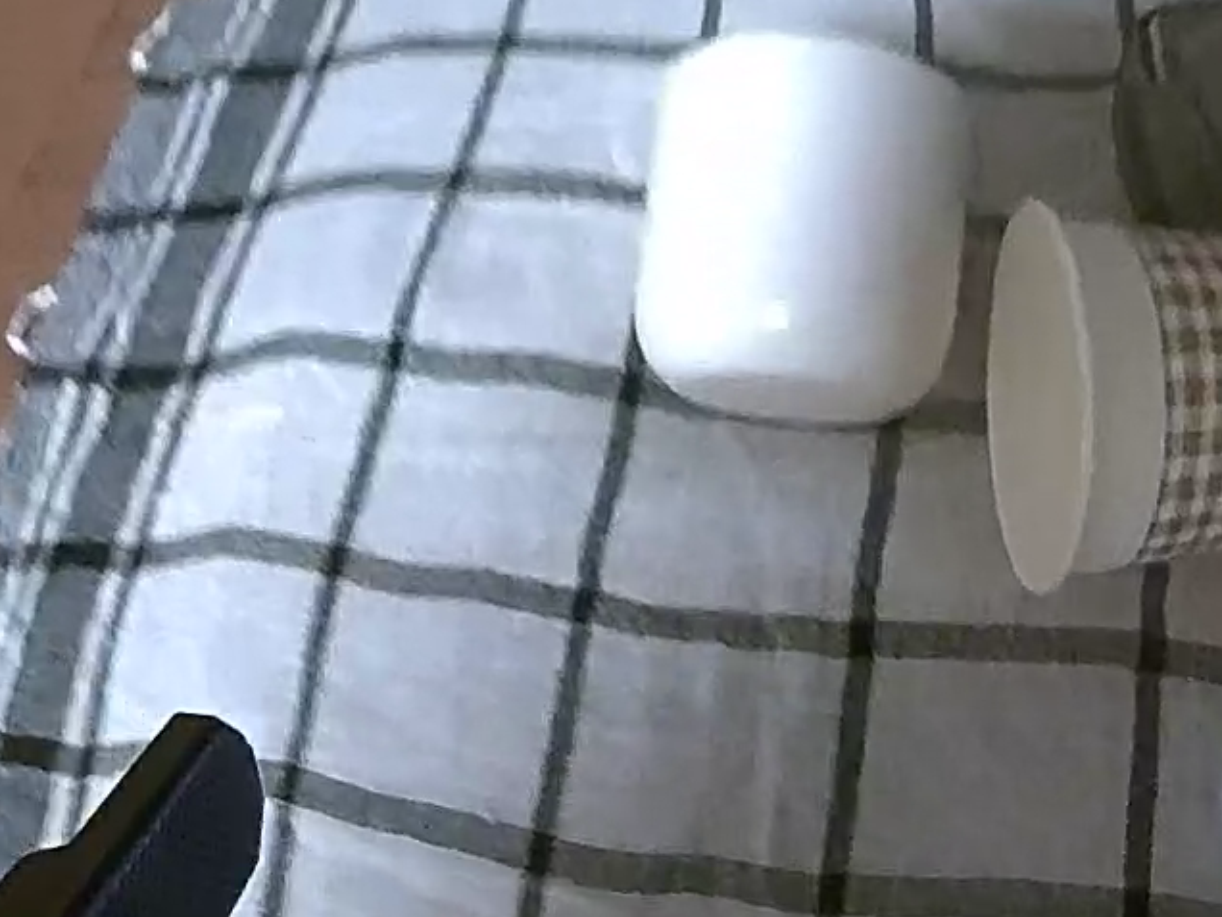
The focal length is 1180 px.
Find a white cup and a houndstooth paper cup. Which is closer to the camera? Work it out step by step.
White cup: at (806, 162), depth ≈ 21.6 cm
Houndstooth paper cup: at (1190, 396), depth ≈ 18.7 cm
Compare the depths: 18.7 < 21.6
Closer: houndstooth paper cup
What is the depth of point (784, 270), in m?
0.216
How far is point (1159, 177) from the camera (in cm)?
24.7
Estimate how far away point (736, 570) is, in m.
0.247
